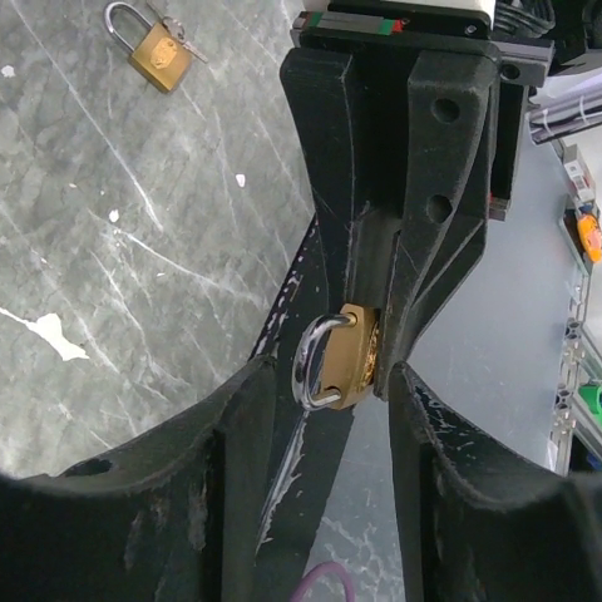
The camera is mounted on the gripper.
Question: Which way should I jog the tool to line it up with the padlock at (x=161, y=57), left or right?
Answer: left

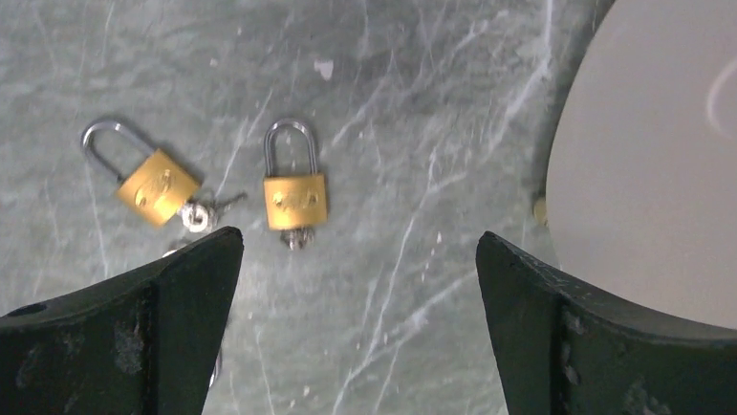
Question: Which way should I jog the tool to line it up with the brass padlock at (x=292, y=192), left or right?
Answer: left

